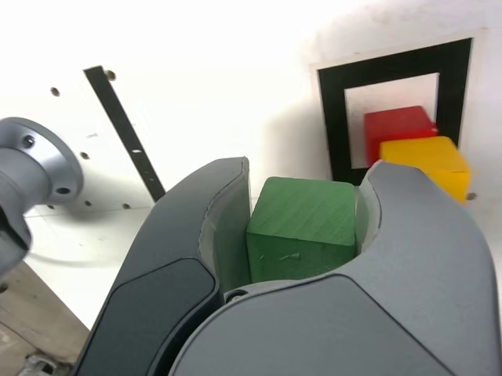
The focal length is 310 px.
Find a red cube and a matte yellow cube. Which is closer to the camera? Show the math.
Red cube: pixel (409, 121), depth: about 20.8 cm
Matte yellow cube: pixel (436, 156), depth: about 17.7 cm
Comparison: 17.7 < 20.8
Closer: matte yellow cube
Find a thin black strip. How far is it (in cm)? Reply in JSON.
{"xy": [98, 80], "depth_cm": 26.2}
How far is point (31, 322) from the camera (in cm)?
252.4
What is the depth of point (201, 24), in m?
0.220
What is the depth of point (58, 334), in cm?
258.5
